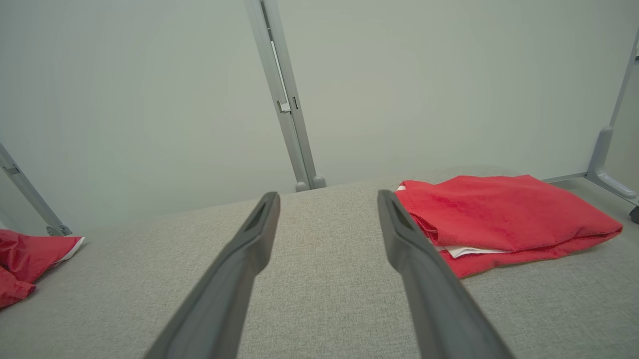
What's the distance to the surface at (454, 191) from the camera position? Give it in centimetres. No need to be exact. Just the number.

33

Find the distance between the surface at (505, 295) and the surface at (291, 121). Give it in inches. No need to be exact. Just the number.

24

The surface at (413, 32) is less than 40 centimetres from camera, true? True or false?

false

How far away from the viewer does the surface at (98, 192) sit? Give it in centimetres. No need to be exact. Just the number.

82

